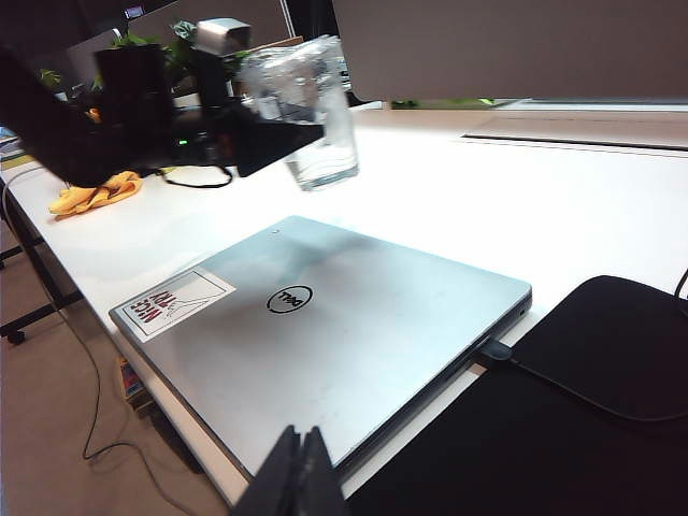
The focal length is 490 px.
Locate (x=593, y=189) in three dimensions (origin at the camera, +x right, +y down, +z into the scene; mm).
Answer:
(252, -69, 508)

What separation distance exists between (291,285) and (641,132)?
48.0cm

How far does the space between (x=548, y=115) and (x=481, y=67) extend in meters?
0.157

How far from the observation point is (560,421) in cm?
26.3

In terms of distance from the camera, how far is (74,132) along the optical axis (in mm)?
431

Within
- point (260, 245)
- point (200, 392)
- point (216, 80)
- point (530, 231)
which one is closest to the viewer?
point (200, 392)

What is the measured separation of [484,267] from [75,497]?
1393 millimetres

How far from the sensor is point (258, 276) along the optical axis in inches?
18.41

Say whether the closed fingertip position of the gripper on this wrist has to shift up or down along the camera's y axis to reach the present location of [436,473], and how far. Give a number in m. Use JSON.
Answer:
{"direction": "down", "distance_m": 0.074}

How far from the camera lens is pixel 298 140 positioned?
0.431 metres

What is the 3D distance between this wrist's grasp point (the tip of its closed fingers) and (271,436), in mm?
206

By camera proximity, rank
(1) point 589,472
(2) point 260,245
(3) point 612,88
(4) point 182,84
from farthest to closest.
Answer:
1. (4) point 182,84
2. (3) point 612,88
3. (2) point 260,245
4. (1) point 589,472

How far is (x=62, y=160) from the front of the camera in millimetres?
429

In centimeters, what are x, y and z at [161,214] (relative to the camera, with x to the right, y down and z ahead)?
(-30.1, -6.7, 78.5)

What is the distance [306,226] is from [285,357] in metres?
0.229

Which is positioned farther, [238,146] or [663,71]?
[663,71]

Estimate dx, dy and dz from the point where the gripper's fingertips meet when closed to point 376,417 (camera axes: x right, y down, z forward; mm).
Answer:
(24, 55, 185)

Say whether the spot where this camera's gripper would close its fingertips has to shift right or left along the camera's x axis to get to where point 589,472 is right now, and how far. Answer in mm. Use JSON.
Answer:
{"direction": "right", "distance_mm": 123}

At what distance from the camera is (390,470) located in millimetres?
259

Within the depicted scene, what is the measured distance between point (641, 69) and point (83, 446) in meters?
1.678

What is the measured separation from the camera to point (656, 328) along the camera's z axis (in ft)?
1.009

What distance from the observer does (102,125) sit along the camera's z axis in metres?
0.446

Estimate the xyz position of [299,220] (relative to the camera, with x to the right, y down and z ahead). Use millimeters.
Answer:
(-59, -41, 569)

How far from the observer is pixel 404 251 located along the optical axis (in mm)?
445

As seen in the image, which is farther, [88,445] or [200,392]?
[88,445]

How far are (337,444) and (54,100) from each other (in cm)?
37.7

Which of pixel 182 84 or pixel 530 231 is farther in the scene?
pixel 182 84
